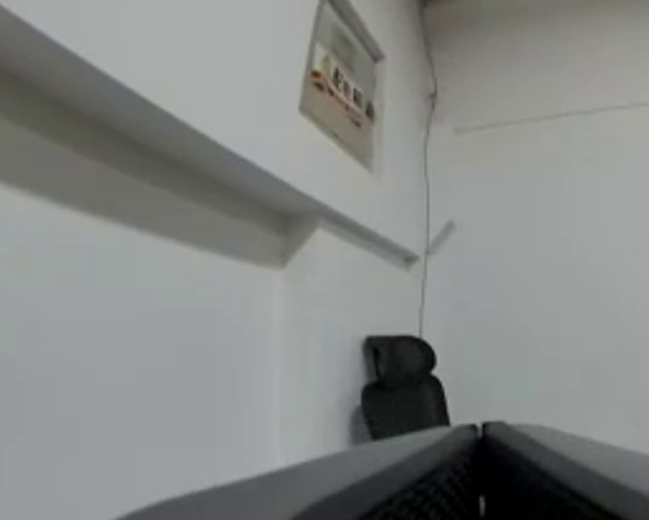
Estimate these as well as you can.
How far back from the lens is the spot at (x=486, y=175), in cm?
roughly 152 centimetres

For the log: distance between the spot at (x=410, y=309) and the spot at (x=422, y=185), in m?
roughly 0.55 metres

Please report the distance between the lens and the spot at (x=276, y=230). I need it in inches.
roughly 41 inches

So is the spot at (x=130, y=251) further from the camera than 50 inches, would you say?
no

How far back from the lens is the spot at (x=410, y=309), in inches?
roughly 60 inches

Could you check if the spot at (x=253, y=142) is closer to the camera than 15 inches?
no

